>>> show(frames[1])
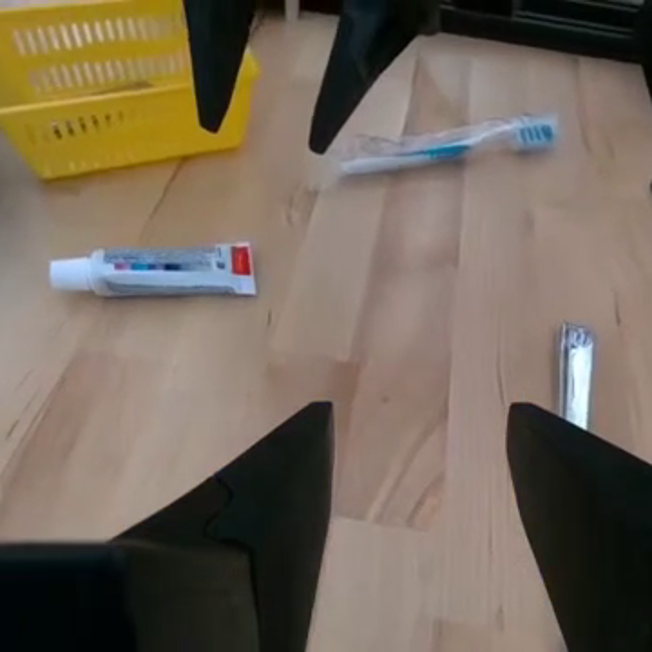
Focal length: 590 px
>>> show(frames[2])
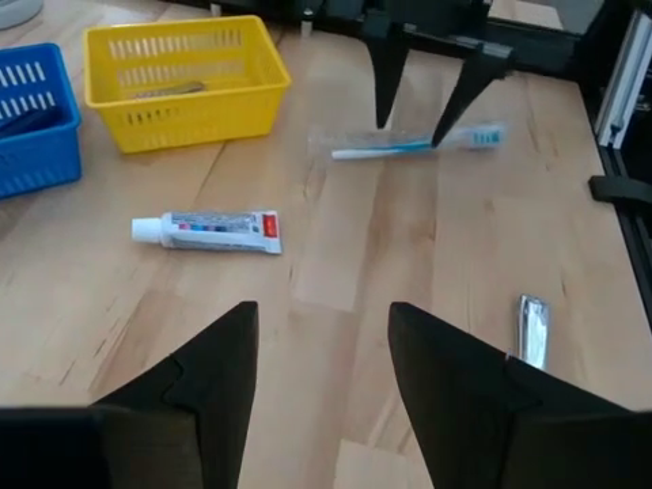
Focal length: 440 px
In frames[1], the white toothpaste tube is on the left.
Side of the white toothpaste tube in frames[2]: left.
